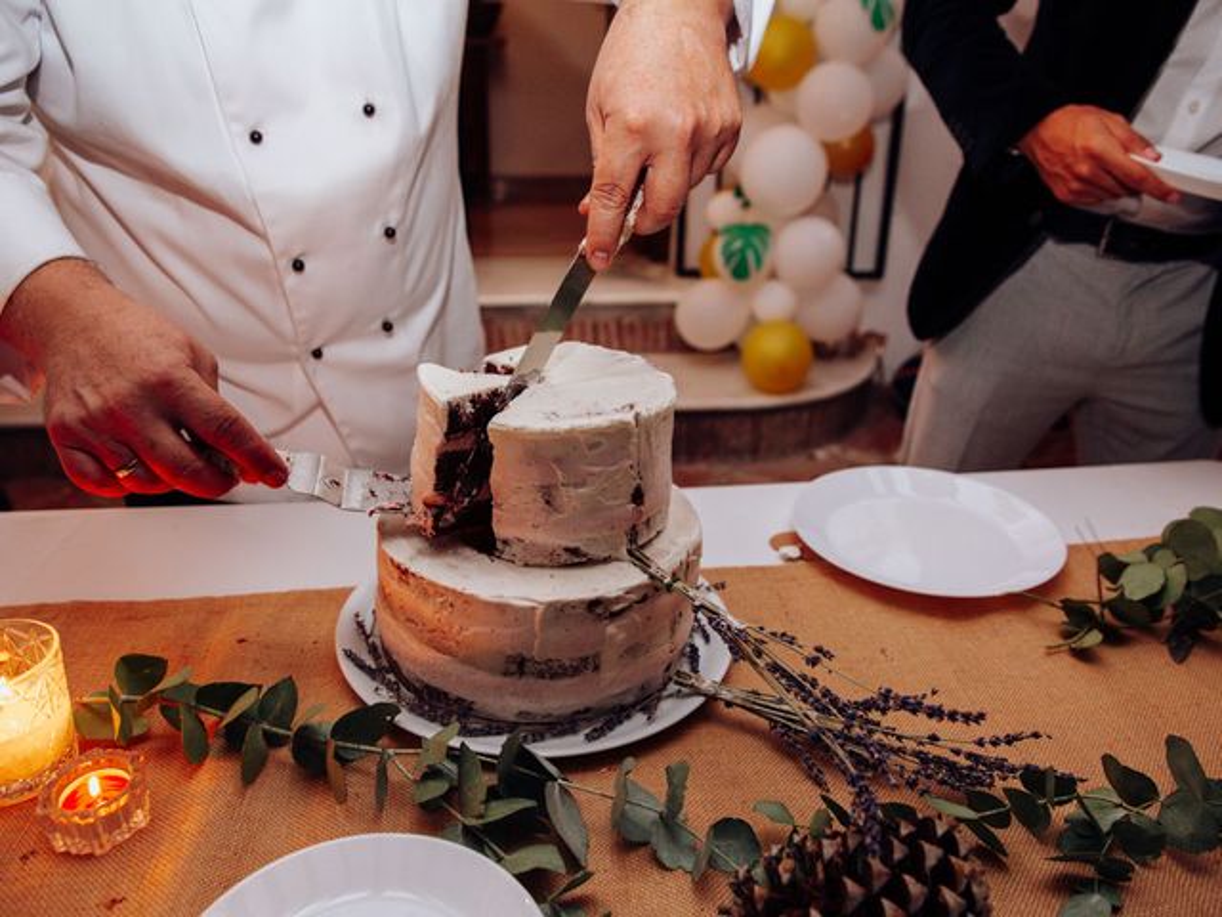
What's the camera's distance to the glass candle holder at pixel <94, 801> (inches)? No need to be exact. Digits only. 37
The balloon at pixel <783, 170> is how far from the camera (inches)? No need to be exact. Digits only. 101
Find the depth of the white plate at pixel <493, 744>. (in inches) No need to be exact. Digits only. 39
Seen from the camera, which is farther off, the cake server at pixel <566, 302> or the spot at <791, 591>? spot at <791, 591>
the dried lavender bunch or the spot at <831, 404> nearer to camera dried lavender bunch
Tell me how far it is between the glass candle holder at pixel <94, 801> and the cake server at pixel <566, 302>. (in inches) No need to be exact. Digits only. 18
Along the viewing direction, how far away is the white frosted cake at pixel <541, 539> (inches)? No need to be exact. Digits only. 40
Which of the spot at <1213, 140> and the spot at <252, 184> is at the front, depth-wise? spot at <252, 184>
